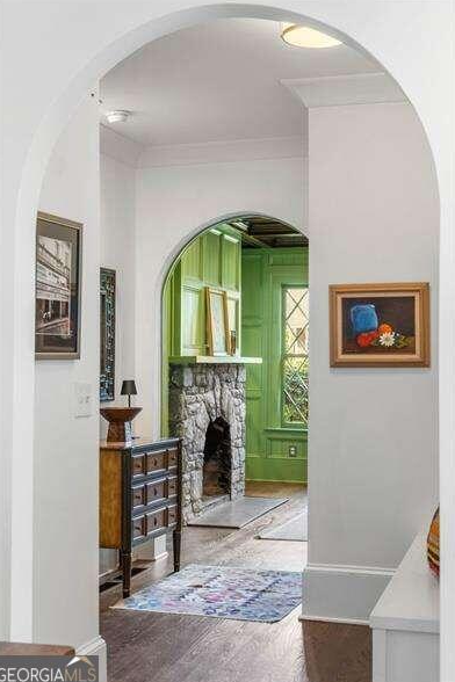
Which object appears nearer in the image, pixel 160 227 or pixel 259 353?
pixel 160 227

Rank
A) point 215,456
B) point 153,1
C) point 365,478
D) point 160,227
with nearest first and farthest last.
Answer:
point 153,1 < point 365,478 < point 160,227 < point 215,456

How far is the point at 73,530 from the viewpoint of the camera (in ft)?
12.2

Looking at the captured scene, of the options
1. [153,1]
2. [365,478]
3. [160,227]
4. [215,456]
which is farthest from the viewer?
[215,456]

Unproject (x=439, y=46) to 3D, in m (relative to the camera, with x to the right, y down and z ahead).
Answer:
(0.52, -0.72, 2.26)

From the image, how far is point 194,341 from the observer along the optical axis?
7726 millimetres

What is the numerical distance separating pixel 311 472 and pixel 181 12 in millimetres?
2913

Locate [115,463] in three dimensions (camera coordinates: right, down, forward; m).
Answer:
(-0.63, 0.69, 5.14)

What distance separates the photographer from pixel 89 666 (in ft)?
6.13

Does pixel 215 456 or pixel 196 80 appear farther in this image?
pixel 215 456

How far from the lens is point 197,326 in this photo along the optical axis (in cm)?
787

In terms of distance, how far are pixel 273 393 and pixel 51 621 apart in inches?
269

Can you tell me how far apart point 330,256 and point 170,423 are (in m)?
2.82

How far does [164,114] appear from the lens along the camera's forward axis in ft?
18.0

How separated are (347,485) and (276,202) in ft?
6.99

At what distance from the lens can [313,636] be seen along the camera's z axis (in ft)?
14.6

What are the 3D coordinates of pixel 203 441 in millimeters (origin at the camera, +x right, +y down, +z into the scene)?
(-201, 847, 7756)

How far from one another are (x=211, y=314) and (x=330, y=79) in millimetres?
3663

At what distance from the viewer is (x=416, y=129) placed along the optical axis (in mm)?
4717

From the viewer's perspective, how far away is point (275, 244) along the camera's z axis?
399 inches

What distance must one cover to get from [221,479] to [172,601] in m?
3.90

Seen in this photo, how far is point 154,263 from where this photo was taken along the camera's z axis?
6.29 m

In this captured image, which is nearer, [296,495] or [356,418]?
[356,418]
